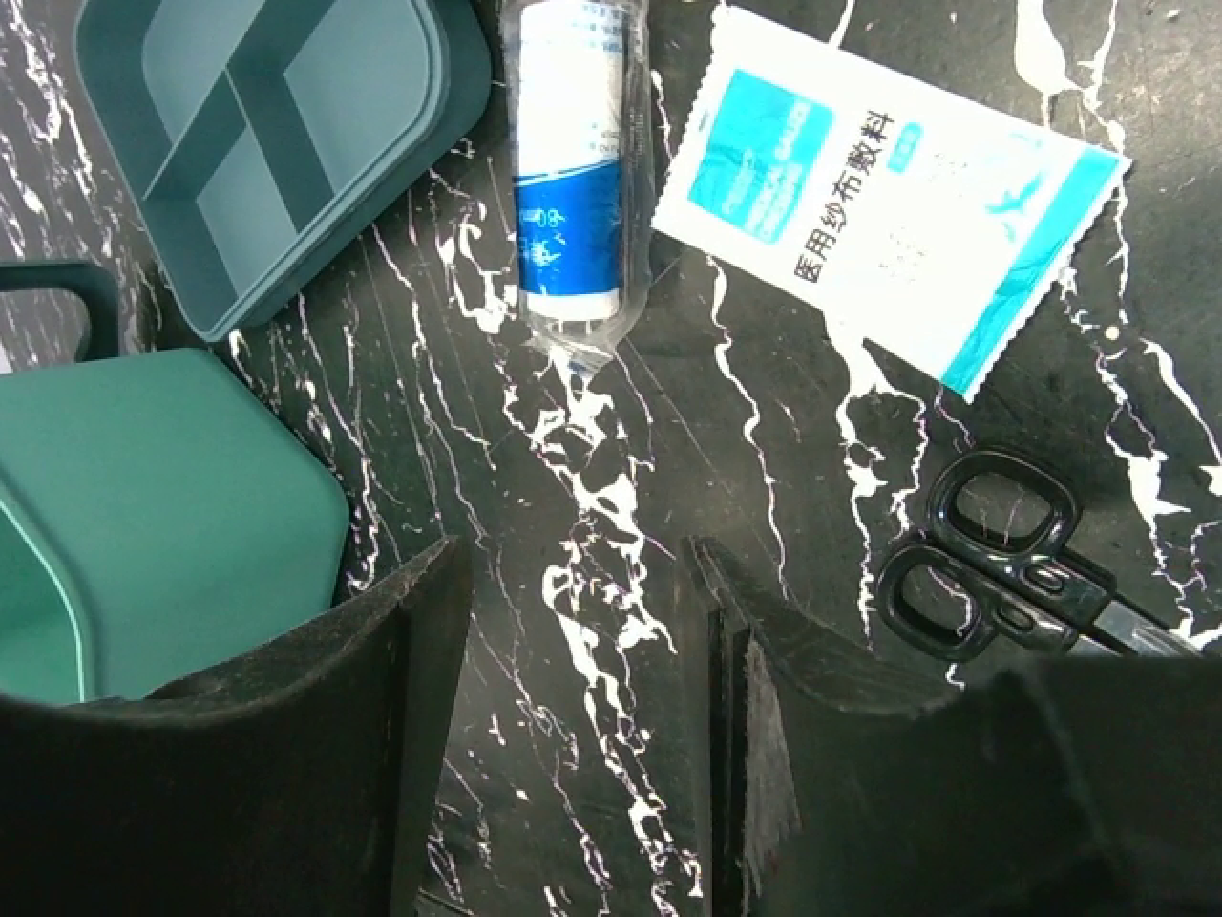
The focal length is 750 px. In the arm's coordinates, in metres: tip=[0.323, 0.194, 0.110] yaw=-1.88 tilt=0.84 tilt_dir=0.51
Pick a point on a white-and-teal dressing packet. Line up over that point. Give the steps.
White-and-teal dressing packet: pixel (913, 211)
Going straight down, the gripper lands at: (782, 439)
Error right in the picture: about 0.030 m
Error up in the picture: about 0.064 m
Picture right, in the arm's axes = (cos(yaw), sin(yaw)) = (cos(-1.88), sin(-1.88)) = (-0.304, -0.953)
Picture up, in the arm's axes = (-sin(yaw), cos(yaw)) = (0.953, -0.304)
Move = error right * picture right + error up * picture up = 0.030 * (-0.304, -0.953) + 0.064 * (0.953, -0.304) = (0.052, -0.048) m
Goal = tip + move = (0.323, 0.194) + (0.052, -0.048) = (0.375, 0.146) m
Length of the move = sqrt(0.052^2 + (-0.048)^2) = 0.071 m
Lined up before the move (within 0.02 m)? 0.071 >= 0.02, so no
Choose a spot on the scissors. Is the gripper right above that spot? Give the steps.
Scissors: pixel (1041, 597)
Going straight down, the gripper lands at: (782, 439)
Error right in the picture: about 0.073 m
Error up in the picture: about -0.025 m
Picture right, in the arm's axes = (cos(yaw), sin(yaw)) = (cos(-1.88), sin(-1.88)) = (-0.304, -0.953)
Picture up, in the arm's axes = (-sin(yaw), cos(yaw)) = (0.953, -0.304)
Move = error right * picture right + error up * picture up = 0.073 * (-0.304, -0.953) + (-0.025) * (0.953, -0.304) = (-0.046, -0.062) m
Goal = tip + move = (0.323, 0.194) + (-0.046, -0.062) = (0.277, 0.132) m
Length of the move = sqrt((-0.046)^2 + (-0.062)^2) = 0.077 m
Lined up (within 0.02 m)? 0.077 >= 0.02, so no
